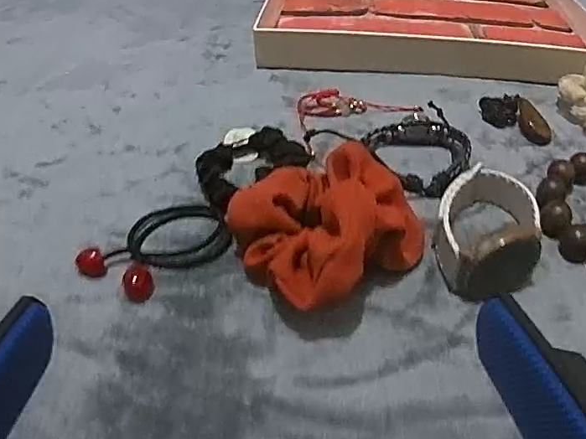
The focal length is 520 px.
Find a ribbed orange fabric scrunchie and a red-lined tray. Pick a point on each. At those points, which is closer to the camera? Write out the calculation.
Ribbed orange fabric scrunchie: pixel (303, 251), depth ≈ 22.4 cm
Red-lined tray: pixel (448, 43), depth ≈ 38.9 cm
Compare the depths: 22.4 < 38.9
Closer: ribbed orange fabric scrunchie
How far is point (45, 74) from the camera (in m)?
0.448
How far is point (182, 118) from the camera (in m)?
0.373
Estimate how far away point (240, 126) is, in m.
0.360
